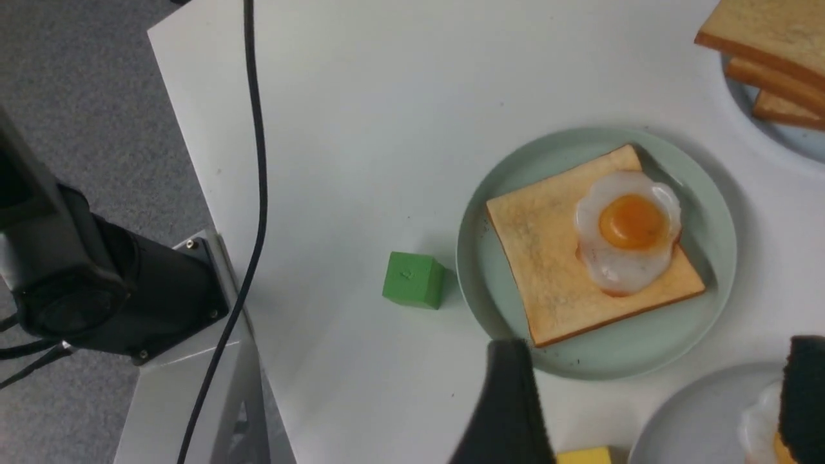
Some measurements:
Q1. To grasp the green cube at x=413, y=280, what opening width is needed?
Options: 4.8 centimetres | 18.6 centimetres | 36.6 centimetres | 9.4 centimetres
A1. 4.8 centimetres

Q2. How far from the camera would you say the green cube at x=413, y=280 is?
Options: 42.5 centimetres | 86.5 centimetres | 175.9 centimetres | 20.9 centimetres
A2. 42.5 centimetres

